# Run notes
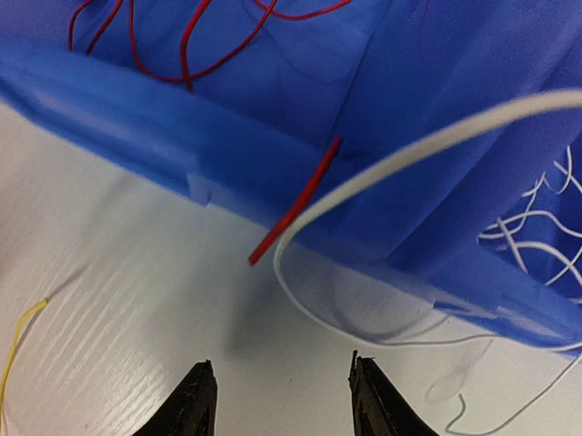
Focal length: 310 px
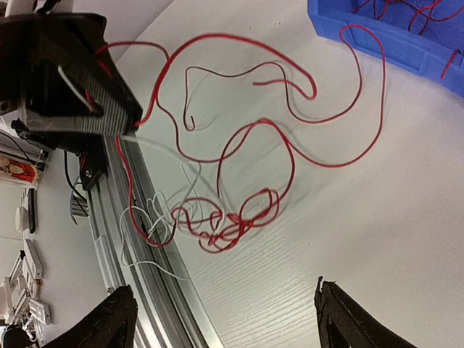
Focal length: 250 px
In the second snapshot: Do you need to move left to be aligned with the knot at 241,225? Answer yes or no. no
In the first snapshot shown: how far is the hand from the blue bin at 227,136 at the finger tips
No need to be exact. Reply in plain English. It measures 3 inches.
